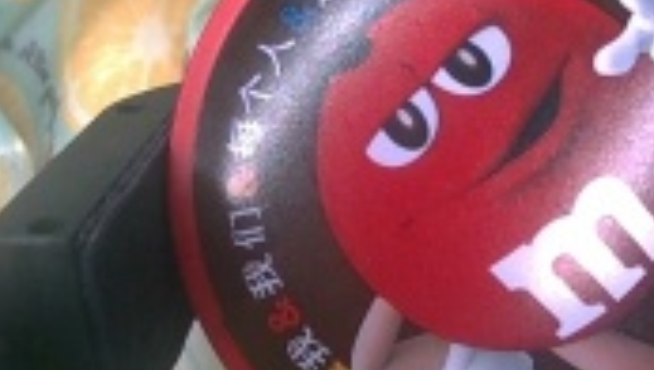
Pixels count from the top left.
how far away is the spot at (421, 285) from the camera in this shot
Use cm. 8.7 cm.
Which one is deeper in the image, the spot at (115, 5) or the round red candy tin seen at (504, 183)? The spot at (115, 5).
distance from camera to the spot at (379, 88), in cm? 8.6 cm.
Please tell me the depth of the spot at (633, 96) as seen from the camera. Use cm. 8.2 cm.
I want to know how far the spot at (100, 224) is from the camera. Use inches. 3.0 in.
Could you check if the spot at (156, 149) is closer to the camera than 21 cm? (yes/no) Yes.
